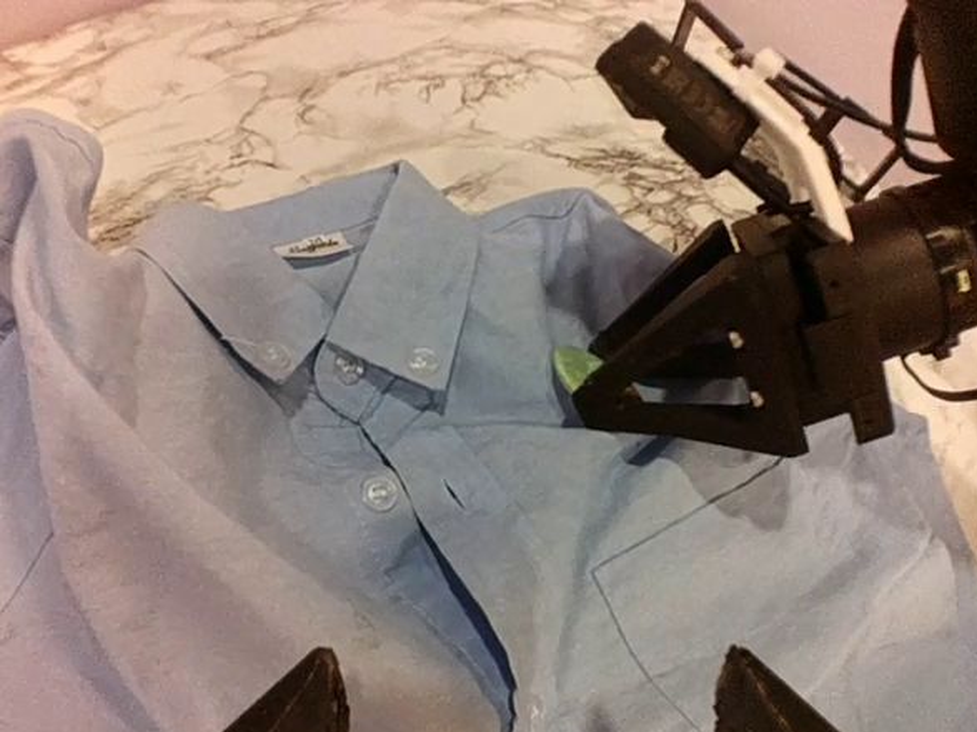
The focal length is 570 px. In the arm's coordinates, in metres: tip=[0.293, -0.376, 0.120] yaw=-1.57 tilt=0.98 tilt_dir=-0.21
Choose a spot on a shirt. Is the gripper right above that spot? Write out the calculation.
Shirt: at (290, 431)
Spot straight below the gripper: (454, 682)
Error right in the picture ≈ -0.060 m
Error up in the picture ≈ 0.077 m
Picture right, in the arm's axes = (cos(yaw), sin(yaw)) = (cos(-1.57), sin(-1.57)) = (0.001, -1.000)
Picture up, in the arm's axes = (-sin(yaw), cos(yaw)) = (1.000, 0.001)
Move = error right × picture right + error up × picture up = -0.060 × (0.001, -1.000) + 0.077 × (1.000, 0.001) = (0.077, 0.060) m
New position = tip + move = (0.293, -0.376) + (0.077, 0.060) = (0.370, -0.316) m
Length of the move = √(0.077² + 0.060²) = 0.098 m
Lined up (within 0.02 m)? 0.098 ≥ 0.02, so no
